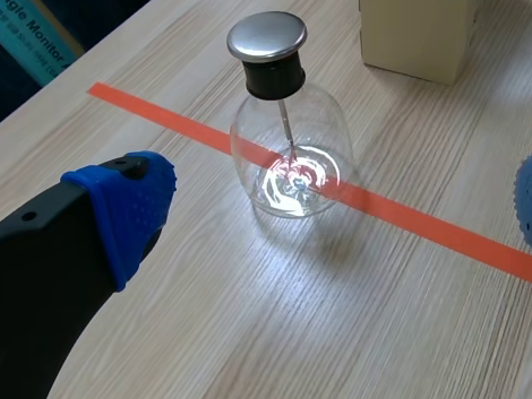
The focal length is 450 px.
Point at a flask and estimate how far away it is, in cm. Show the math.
Position in the image: (290, 137)
Edges: (231, 127), (335, 101)
Size in pixels = sqrt((335 - 231)^2 + (127 - 101)^2) = 107 px
Physical size ≈ 7.9 cm
Distance = focal length * physical size / size in pixels = 450 * 7.9 / 107 = 33.2 cm
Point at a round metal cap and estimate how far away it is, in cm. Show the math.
Position in the image: (267, 36)
Edges: (228, 37), (306, 37)
Size in pixels = 306 - 228 = 78 px
Physical size ≈ 4.8 cm
Distance = focal length * physical size / size in pixels = 450 * 4.8 / 78 = 27.7 cm
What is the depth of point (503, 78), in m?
0.429
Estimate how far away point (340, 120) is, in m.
0.332
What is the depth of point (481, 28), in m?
0.478
